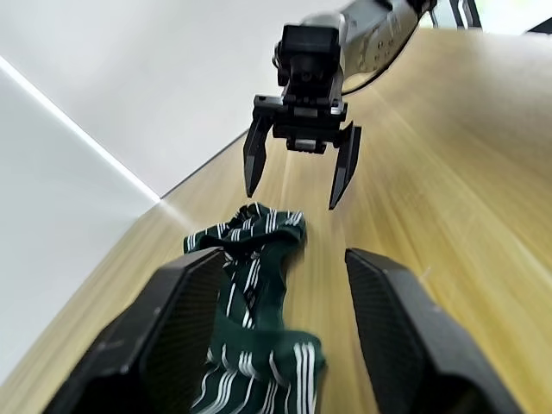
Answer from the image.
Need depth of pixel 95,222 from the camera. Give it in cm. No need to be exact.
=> 77 cm
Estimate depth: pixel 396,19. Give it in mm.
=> 253 mm
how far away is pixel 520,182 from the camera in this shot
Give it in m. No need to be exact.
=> 0.16 m
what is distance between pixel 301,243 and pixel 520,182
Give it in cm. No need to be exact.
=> 16 cm
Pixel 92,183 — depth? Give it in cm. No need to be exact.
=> 80 cm
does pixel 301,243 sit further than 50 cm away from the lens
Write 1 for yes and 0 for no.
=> 0
